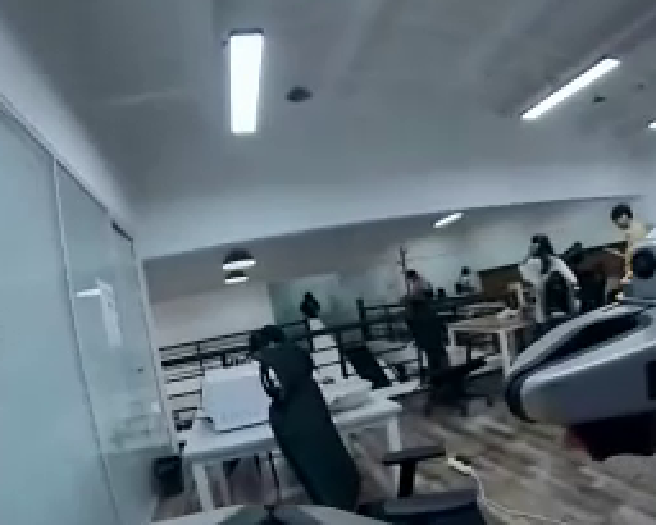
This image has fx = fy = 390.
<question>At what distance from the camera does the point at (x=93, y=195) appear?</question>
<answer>2.49 m.</answer>
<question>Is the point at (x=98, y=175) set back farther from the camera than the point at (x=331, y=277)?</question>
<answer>No.</answer>
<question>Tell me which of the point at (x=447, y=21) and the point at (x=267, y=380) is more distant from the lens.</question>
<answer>The point at (x=447, y=21).</answer>
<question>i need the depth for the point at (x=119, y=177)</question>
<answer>3.48 m.</answer>
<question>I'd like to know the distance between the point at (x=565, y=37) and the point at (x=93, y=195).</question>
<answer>4.86 m.</answer>
